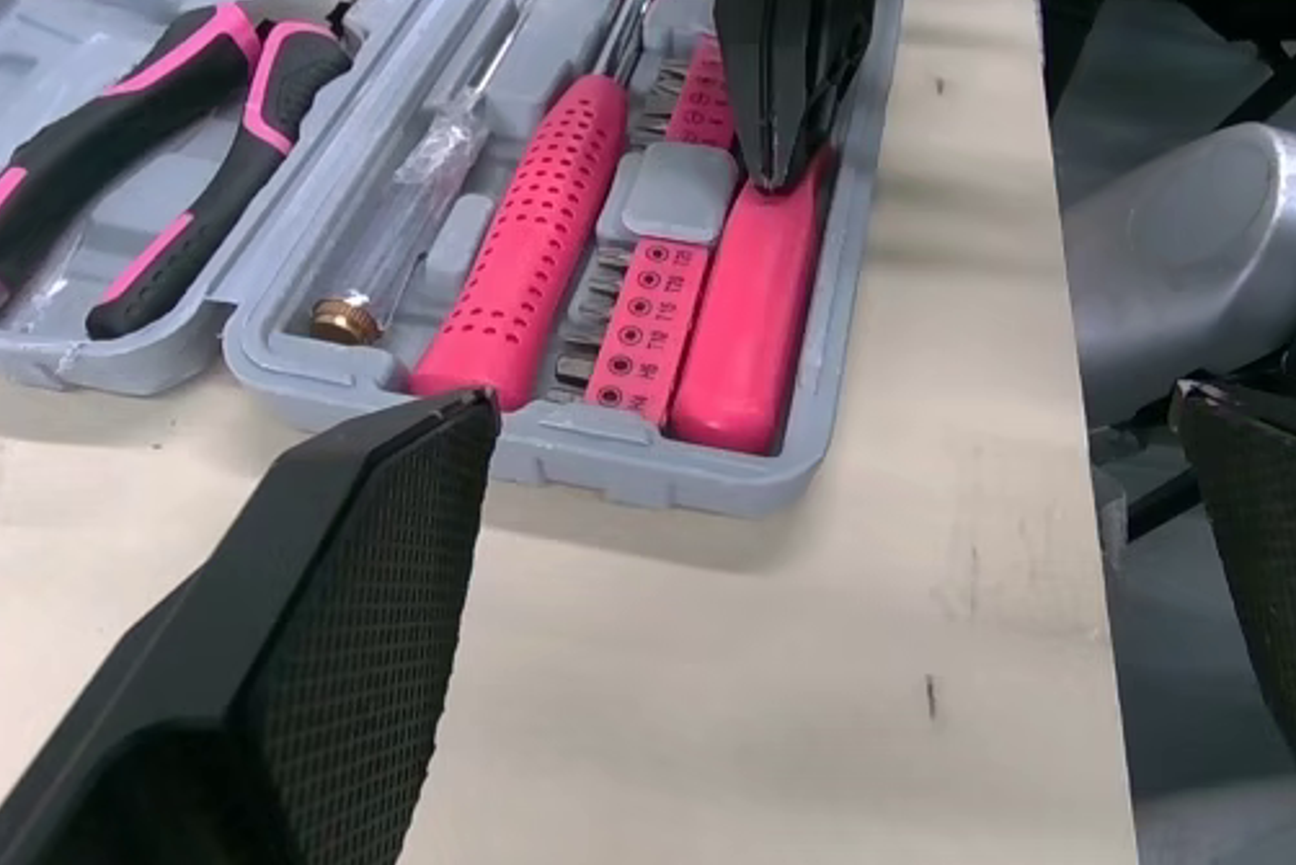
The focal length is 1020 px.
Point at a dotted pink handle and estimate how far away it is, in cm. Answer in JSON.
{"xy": [491, 339], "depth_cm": 20.0}
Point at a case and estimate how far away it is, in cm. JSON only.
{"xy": [37, 34], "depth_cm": 26.3}
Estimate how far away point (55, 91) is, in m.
0.247
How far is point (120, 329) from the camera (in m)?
0.201
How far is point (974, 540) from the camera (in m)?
0.203
